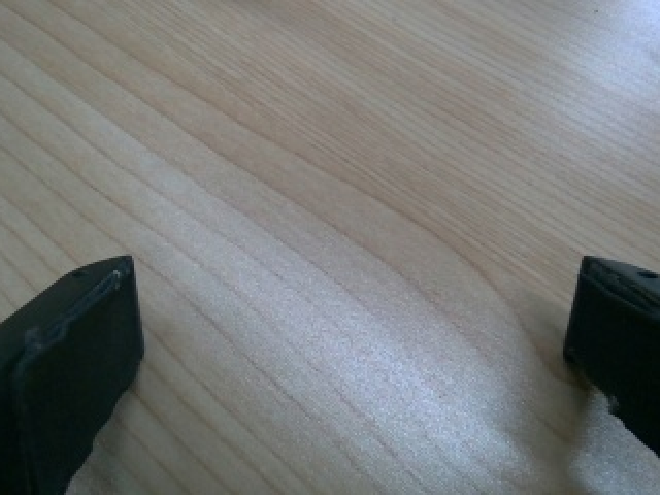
pixel (432,126) camera depth: 5.0 inches
closest between pixel (205,273) and pixel (599,310): pixel (599,310)
pixel (205,273) → pixel (432,126) length: 2.9 inches
more distant: pixel (471,38) or pixel (50,250): pixel (471,38)
distance camera to pixel (603,242): 4.4 inches
